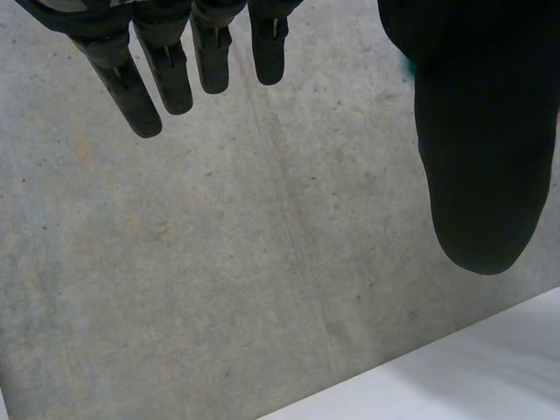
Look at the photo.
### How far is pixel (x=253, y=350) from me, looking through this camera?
68.3cm

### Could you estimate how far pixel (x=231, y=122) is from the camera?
71.0cm

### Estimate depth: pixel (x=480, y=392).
57.5cm

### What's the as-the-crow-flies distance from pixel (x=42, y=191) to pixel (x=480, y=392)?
84.7cm

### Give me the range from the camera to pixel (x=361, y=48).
79.2cm

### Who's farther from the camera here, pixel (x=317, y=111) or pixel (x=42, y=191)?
pixel (x=317, y=111)

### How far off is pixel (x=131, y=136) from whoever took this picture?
66.2cm

